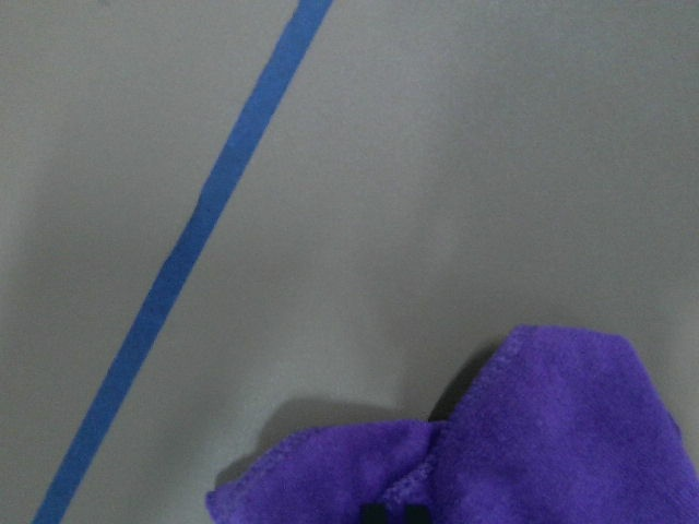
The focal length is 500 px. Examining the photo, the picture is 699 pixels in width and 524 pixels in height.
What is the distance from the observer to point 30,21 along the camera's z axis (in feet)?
0.552

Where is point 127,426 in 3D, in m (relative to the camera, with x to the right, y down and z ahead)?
(-0.084, 0.062, 0.189)

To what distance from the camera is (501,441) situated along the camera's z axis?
157mm

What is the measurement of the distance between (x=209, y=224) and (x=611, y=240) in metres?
0.140

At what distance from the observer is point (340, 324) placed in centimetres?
18.1

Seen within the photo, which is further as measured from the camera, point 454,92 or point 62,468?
point 62,468

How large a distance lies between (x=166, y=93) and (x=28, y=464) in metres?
0.150

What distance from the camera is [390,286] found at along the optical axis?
7.03 inches

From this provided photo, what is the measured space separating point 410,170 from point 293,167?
0.040 meters

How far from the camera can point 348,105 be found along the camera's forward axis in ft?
0.557

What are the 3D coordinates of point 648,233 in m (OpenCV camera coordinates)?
(0.102, -0.009, 0.173)

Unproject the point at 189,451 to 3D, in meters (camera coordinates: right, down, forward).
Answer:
(-0.061, 0.072, 0.190)

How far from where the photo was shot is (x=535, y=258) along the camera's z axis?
17.6 cm

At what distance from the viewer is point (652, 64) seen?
0.541 ft

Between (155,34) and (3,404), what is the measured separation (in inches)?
5.78

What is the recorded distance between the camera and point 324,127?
0.561 feet

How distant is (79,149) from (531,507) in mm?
188

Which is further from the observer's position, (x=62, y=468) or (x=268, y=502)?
(x=62, y=468)

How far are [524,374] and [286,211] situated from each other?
95mm

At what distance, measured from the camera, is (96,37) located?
16.9 cm
